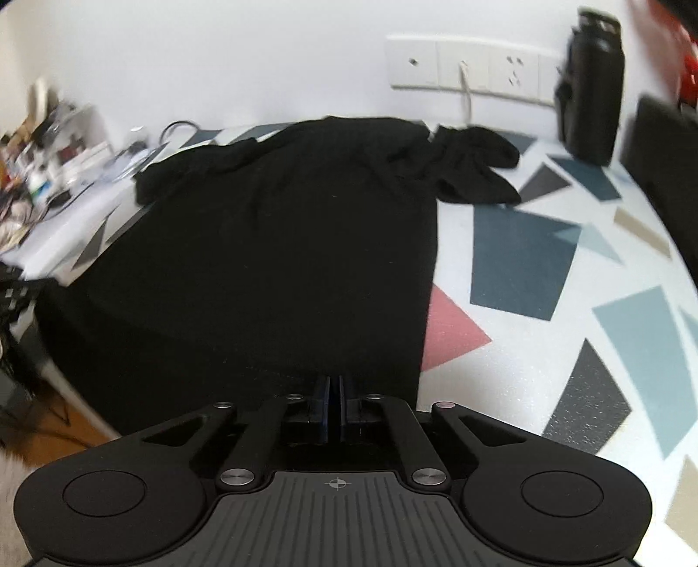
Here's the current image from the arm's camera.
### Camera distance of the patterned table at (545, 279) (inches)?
8.8

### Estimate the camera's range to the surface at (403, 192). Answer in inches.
12.1

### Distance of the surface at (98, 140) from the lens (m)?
0.785

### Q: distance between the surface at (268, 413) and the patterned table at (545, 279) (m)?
0.235

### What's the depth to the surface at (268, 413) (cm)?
9.1

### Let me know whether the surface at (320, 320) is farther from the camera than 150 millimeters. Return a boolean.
true

